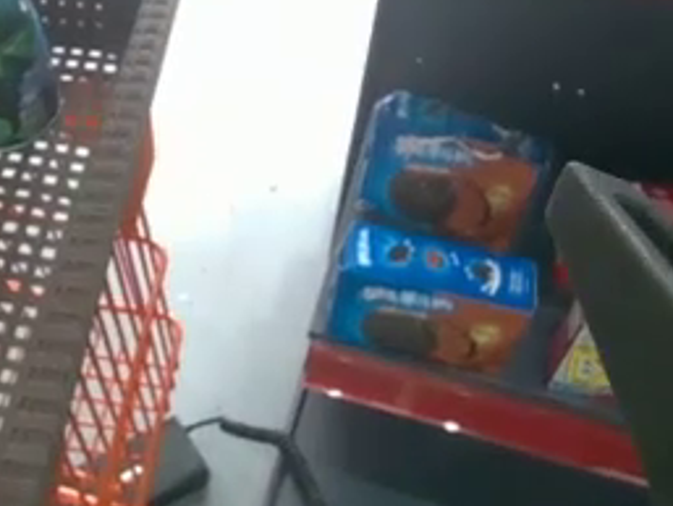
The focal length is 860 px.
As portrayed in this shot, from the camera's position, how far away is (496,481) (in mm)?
1079

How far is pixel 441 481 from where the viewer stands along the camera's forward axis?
1068mm

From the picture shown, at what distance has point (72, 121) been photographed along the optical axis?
43.0cm

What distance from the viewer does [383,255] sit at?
0.654 m

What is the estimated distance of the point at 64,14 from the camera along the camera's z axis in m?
0.455

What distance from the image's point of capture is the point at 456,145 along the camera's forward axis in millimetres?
759

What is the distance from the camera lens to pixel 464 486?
3.512 ft
